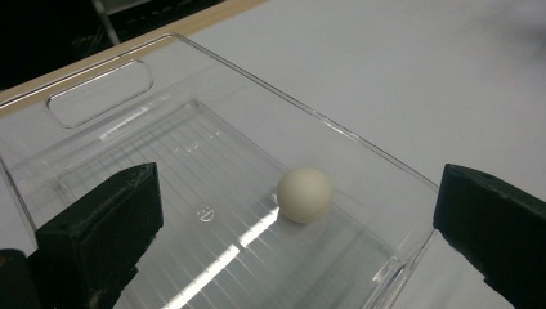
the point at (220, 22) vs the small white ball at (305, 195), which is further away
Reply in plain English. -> From the camera's viewpoint, the farther of the point at (220, 22) and the small white ball at (305, 195) is the point at (220, 22).
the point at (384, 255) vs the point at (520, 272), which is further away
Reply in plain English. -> From the camera's viewpoint, the farther of the point at (384, 255) and the point at (520, 272) is the point at (384, 255).
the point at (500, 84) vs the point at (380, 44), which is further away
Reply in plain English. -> From the camera's viewpoint, the farther of the point at (500, 84) and the point at (380, 44) is the point at (380, 44).
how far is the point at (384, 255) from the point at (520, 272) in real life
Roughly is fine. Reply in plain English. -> The point at (520, 272) and the point at (384, 255) are 0.15 m apart.
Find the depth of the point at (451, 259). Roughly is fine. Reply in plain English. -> The point at (451, 259) has a depth from the camera of 0.20 m.
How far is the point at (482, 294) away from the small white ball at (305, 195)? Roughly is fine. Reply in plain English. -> Measured point to point, the point at (482, 294) and the small white ball at (305, 195) are 0.14 m apart.
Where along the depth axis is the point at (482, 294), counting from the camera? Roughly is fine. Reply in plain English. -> The depth of the point at (482, 294) is 0.19 m.
